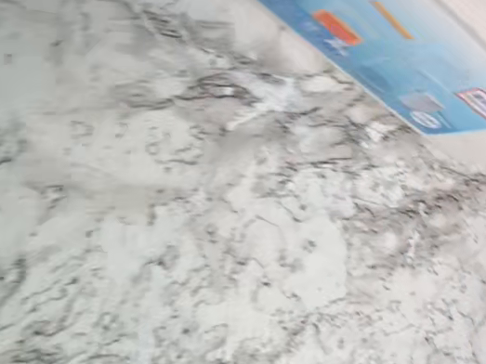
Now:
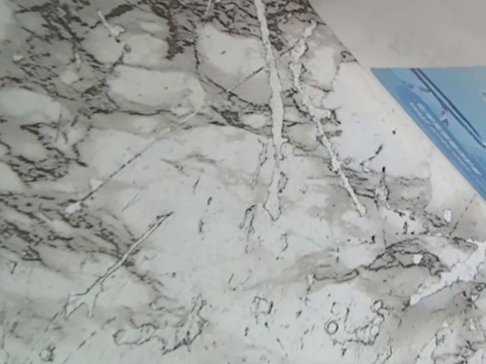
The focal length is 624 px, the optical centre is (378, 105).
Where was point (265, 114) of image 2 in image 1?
out of view
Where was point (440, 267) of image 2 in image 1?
[252, 99]
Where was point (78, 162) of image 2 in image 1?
out of view
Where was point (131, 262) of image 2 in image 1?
out of view
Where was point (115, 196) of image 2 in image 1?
out of view
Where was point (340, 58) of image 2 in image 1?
out of view
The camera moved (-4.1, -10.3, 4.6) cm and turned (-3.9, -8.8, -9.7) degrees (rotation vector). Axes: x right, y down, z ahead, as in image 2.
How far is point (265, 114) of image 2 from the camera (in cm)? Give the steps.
Same point in image 1: out of view, so can't triangulate
Estimated depth ≈ 24.7 cm
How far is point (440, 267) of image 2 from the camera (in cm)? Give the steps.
Same point in image 1: (252, 99)
Lens distortion: small, but non-square pixels can throw off triangulation
Estimated depth ≈ 28.8 cm
